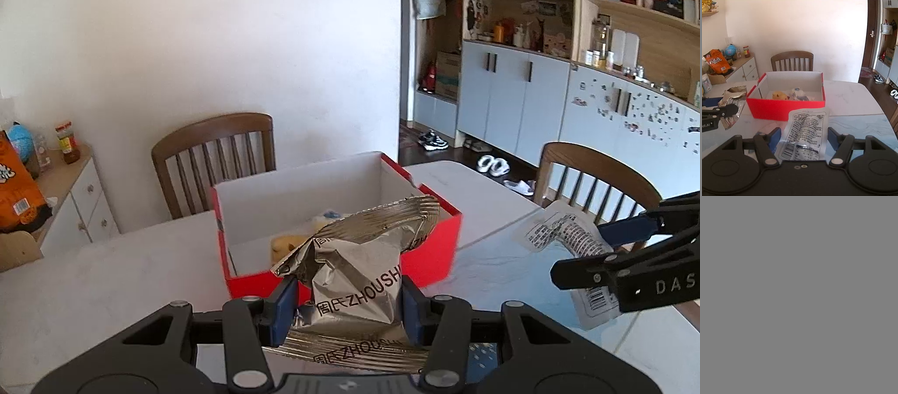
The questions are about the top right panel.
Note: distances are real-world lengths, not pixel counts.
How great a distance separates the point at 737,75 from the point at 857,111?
0.958m

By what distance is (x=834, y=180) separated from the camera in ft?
0.132

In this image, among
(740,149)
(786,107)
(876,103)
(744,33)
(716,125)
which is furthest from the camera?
(744,33)

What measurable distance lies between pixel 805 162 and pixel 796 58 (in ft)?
3.889

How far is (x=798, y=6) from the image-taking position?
84.5cm

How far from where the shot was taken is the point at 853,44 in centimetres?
104.1

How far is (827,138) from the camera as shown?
0.128 meters

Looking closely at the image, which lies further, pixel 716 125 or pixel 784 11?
pixel 784 11

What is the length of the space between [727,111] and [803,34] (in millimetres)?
1124

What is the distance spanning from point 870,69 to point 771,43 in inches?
108.92

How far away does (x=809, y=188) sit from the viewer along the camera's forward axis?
0.121 feet

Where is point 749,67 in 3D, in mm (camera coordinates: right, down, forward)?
(-544, -334, 1101)

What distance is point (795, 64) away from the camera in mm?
1206

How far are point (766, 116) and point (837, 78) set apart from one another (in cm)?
113.3

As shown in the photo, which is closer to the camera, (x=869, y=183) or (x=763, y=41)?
(x=869, y=183)

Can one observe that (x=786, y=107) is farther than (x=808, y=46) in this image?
No

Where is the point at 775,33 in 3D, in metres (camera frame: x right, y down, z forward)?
(-0.269, -0.688, 1.039)

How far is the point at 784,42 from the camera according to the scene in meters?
1.102

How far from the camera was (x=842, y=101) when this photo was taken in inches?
19.33

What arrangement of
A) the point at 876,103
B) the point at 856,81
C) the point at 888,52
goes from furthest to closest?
the point at 888,52 → the point at 856,81 → the point at 876,103

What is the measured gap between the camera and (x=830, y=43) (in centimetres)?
106.9

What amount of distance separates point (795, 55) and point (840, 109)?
86.6cm

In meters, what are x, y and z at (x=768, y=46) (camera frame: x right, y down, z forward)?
(-0.360, -0.573, 1.133)
